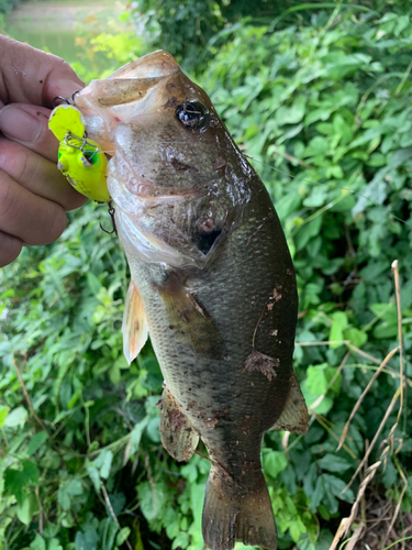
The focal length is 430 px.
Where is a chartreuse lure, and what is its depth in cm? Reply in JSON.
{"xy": [79, 154], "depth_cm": 20.1}
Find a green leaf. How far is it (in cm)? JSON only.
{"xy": [21, 480], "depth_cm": 36.3}
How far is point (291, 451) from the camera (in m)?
0.385
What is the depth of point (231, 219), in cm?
22.3
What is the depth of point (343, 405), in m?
0.393
